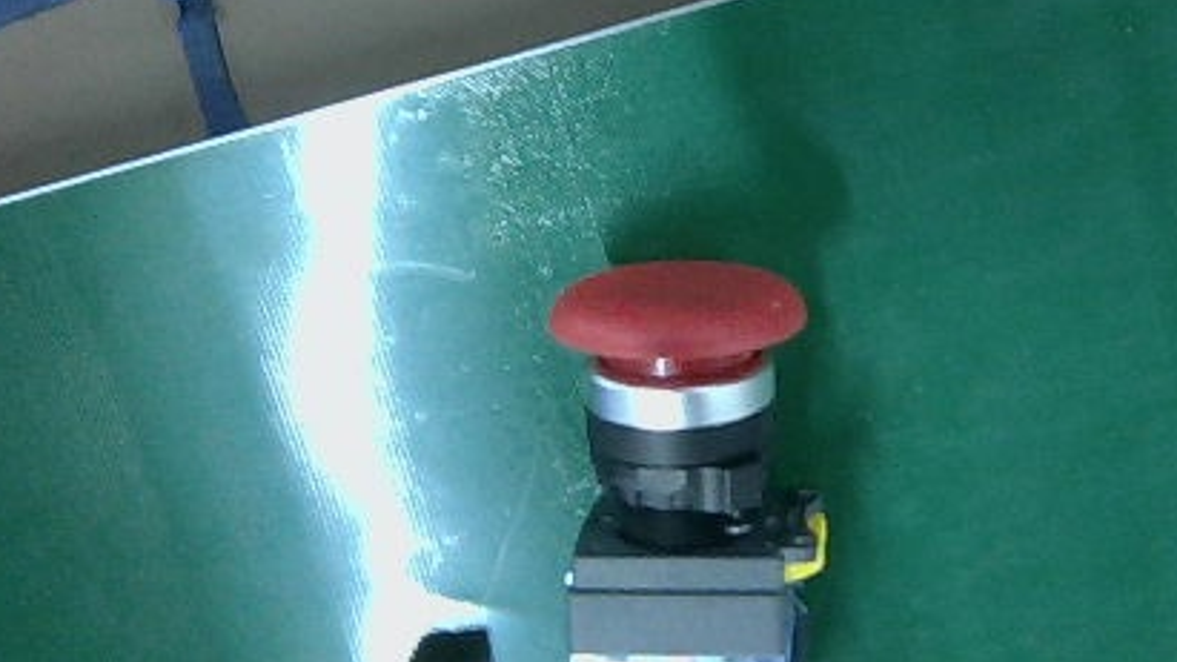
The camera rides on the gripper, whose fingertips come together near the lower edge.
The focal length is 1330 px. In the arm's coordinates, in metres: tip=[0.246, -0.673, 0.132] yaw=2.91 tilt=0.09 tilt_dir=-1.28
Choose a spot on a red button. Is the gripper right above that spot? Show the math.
Red button: at (665, 319)
Where the gripper would land: (879, 499)
Offset right in the picture ≈ -0.032 m
Offset up in the picture ≈ 0.035 m
Picture right, in the arm's axes = (cos(yaw), sin(yaw)) = (cos(2.91), sin(2.91)) = (-0.973, 0.230)
Picture up, in the arm's axes = (-sin(yaw), cos(yaw)) = (-0.230, -0.973)
Move = offset right × picture right + offset up × picture up = -0.032 × (-0.973, 0.230) + 0.035 × (-0.230, -0.973) = (0.023, -0.041) m
Target = tip + move = (0.246, -0.673) + (0.023, -0.041) = (0.269, -0.714) m
Distance to move = √(0.023² + (-0.041)²) = 0.047 m
Lined up (within 0.02 m)? 0.047 ≥ 0.02, so no
